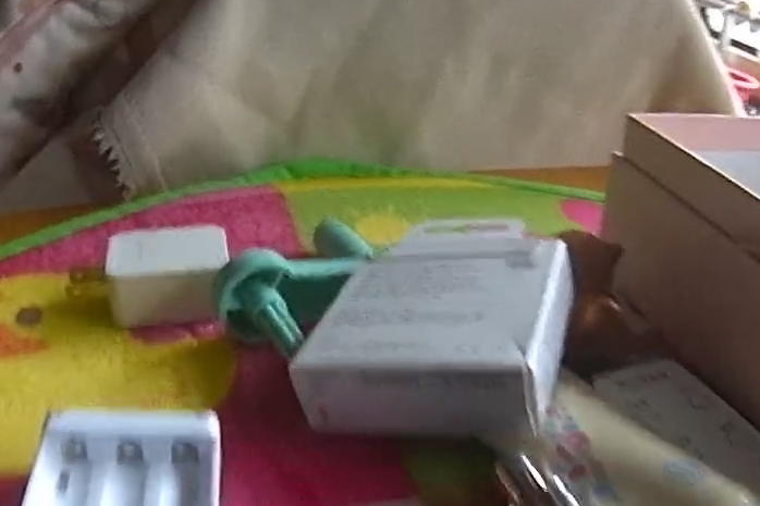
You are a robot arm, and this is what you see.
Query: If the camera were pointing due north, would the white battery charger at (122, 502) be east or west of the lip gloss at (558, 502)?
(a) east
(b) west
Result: b
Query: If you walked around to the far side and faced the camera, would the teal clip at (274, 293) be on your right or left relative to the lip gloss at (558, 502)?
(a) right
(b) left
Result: a
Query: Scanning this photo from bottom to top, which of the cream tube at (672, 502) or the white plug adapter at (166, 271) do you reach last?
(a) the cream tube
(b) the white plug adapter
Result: b
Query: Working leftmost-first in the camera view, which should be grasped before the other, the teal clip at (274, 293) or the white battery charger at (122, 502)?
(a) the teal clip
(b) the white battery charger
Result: b
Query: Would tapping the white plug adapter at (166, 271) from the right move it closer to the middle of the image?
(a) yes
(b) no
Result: b
